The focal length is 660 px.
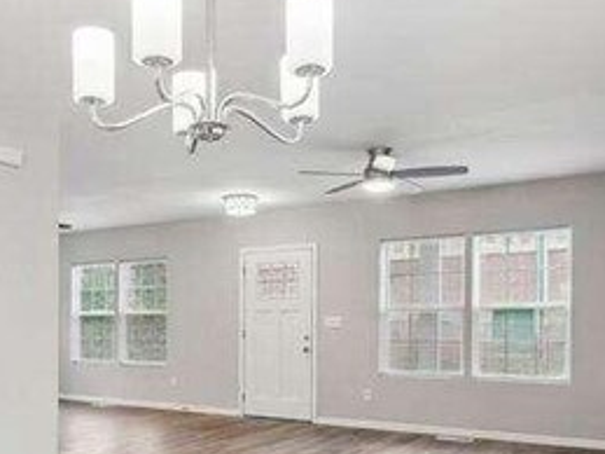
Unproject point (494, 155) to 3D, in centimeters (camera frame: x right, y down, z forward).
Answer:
(155, -55, 601)

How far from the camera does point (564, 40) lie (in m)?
3.68

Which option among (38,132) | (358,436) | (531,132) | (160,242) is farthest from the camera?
(160,242)

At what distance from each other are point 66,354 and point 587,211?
699 cm

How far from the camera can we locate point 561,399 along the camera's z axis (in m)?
6.67

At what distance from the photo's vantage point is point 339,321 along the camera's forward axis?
25.5ft

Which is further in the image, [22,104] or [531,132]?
[531,132]

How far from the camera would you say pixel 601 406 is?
21.4 ft

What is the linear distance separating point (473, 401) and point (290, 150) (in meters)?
3.34

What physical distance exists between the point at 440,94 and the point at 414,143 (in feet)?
3.74

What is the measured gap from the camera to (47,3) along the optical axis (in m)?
2.93

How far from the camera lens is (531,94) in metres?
4.48

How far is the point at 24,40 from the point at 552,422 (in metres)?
5.81

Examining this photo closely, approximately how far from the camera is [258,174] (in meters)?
6.40

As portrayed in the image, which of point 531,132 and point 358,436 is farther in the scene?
point 358,436

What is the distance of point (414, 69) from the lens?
12.9 ft

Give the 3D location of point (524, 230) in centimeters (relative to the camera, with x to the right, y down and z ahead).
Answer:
(213, 9, 704)

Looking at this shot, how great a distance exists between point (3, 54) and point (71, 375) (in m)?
6.97

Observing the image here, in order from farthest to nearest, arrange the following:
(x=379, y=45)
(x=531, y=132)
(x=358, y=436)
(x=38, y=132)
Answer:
(x=358, y=436)
(x=531, y=132)
(x=38, y=132)
(x=379, y=45)

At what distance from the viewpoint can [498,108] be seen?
4733mm

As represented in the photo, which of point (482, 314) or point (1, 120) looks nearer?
point (1, 120)

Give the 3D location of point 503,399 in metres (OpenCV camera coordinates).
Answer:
(1.97, 1.76, 6.87)

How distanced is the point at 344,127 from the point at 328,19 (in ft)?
10.0
